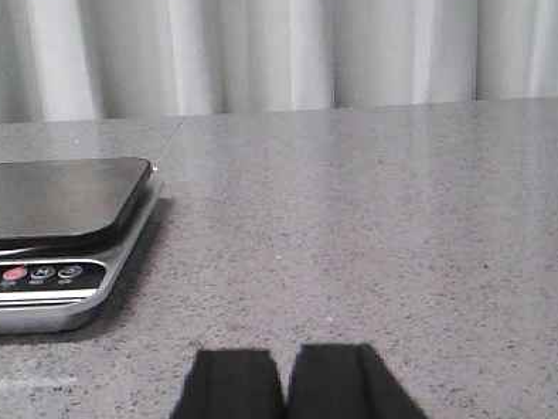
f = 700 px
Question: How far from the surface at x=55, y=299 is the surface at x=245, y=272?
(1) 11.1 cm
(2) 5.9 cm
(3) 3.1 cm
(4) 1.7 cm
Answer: 1

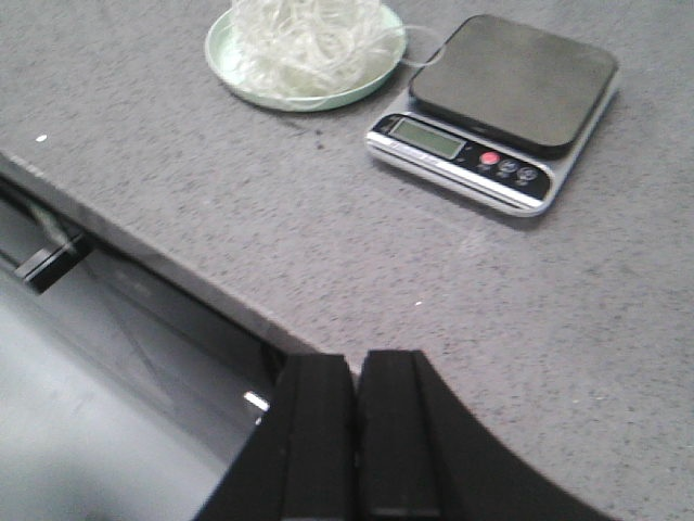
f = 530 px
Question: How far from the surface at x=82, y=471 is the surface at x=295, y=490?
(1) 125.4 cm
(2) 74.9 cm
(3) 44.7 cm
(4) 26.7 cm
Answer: 1

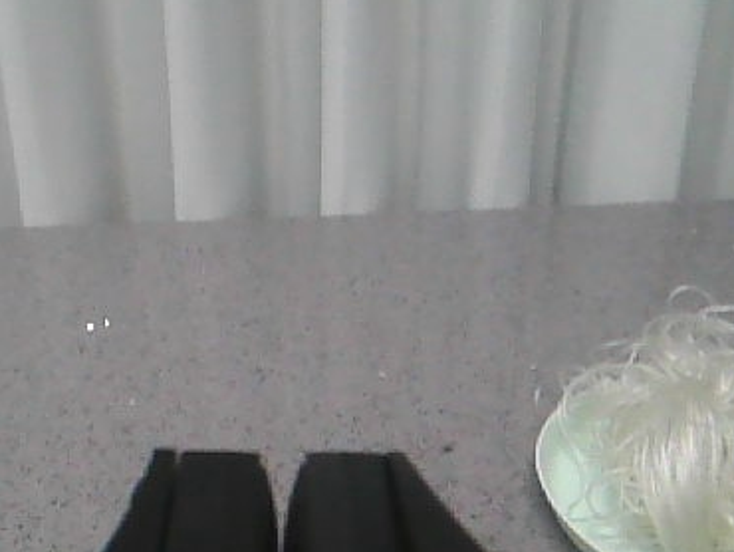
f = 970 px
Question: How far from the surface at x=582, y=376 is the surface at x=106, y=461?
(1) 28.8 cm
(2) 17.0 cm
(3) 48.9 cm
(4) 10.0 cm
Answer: 1

